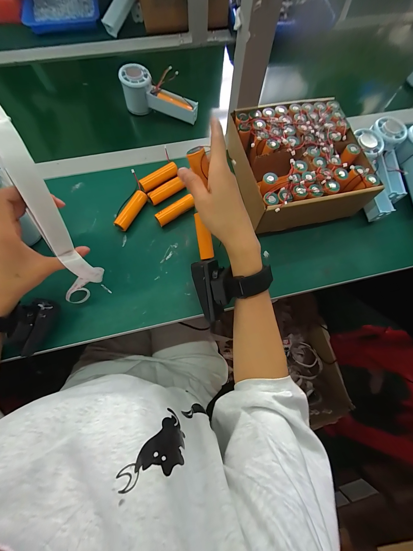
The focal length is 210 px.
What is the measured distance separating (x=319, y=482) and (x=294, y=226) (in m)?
0.33

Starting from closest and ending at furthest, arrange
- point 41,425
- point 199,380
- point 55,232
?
point 41,425 → point 55,232 → point 199,380

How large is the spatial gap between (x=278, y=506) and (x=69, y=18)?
92.6 centimetres

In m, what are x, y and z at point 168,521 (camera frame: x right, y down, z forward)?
(-0.022, 0.147, 0.128)

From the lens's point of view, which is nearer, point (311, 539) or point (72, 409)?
point (311, 539)

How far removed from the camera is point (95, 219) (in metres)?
0.36

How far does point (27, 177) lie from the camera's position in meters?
0.19

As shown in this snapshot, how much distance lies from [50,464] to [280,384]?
0.22 metres

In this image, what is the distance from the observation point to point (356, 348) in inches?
25.99

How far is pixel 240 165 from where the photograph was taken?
470 mm

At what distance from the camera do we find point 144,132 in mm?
475

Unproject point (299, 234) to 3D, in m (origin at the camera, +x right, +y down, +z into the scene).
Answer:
(0.159, -0.070, 0.364)

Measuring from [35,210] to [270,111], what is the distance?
371mm

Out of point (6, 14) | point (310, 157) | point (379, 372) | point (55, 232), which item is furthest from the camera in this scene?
point (379, 372)

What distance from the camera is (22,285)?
0.24 metres

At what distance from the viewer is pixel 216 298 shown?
24.5 cm

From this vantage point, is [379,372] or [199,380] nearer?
[199,380]

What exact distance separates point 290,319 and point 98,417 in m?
0.78

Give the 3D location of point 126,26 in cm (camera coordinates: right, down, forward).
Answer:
(-19.4, -60.4, 51.8)

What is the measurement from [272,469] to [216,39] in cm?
82.8

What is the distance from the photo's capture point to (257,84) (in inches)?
12.71

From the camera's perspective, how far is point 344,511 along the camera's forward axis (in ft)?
2.23

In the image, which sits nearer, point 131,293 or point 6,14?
point 131,293
